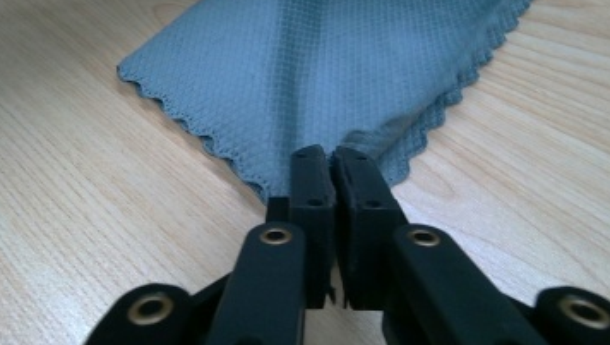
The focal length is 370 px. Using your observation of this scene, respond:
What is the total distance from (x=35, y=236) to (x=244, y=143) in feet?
0.236

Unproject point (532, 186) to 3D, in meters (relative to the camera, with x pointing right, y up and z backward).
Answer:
(0.074, -0.004, -0.123)

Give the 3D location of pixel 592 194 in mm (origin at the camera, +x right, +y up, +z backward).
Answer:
(92, -7, -121)

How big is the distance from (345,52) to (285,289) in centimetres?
11.1

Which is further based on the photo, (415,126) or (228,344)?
(415,126)

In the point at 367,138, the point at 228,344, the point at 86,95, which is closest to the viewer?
the point at 228,344

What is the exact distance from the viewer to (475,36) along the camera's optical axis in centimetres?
15.8

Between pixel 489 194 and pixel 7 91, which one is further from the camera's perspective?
pixel 7 91

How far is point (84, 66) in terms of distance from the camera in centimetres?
15.3

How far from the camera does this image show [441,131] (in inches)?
5.30

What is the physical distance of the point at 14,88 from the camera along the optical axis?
14.6cm

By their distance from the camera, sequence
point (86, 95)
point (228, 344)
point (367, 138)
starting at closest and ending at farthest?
point (228, 344) → point (367, 138) → point (86, 95)

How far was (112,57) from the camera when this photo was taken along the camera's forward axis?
0.155 m

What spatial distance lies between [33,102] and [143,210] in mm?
72

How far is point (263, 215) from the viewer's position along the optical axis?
11.4 cm

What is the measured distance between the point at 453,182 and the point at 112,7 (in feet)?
0.559

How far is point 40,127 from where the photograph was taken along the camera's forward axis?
0.445 ft

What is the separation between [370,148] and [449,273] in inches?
2.27

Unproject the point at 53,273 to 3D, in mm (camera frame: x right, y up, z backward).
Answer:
(-74, -30, -108)

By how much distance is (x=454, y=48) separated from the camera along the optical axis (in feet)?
0.506

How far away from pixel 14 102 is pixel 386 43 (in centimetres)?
15.0

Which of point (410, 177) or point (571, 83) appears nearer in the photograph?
point (410, 177)

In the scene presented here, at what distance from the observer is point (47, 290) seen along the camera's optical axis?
0.105 meters
